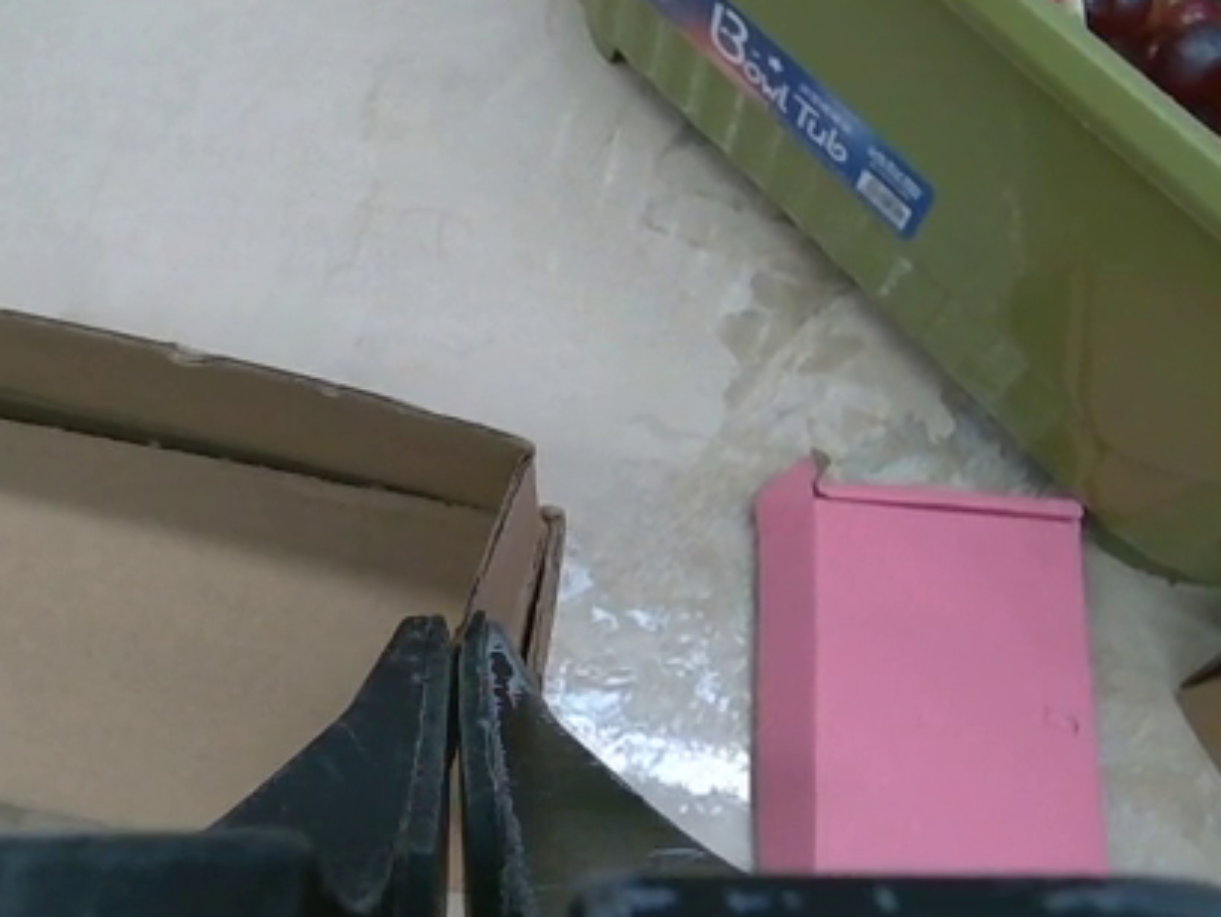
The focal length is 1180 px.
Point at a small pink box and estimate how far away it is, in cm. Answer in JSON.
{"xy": [927, 707], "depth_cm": 33.1}
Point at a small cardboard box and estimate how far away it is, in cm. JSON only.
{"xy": [55, 567], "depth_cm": 20.7}
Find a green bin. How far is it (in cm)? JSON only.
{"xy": [1159, 323], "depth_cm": 26.8}
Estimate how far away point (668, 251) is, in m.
0.41
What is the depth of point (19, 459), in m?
0.21
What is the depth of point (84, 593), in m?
0.20
